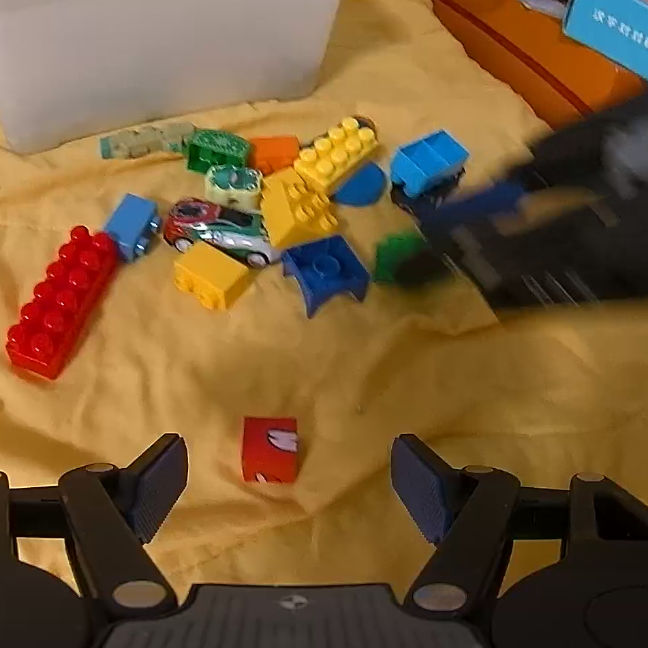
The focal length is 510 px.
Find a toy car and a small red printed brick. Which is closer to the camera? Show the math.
Toy car: at (214, 229), depth ≈ 24.5 cm
Small red printed brick: at (268, 451), depth ≈ 17.9 cm
Compare the depths: 17.9 < 24.5
Closer to the camera: small red printed brick
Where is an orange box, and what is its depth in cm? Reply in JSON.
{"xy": [527, 43], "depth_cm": 37.9}
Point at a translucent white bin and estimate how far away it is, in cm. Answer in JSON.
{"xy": [152, 16], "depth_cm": 25.0}
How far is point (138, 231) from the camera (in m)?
0.24
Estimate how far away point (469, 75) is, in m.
0.40
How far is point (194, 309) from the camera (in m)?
0.23
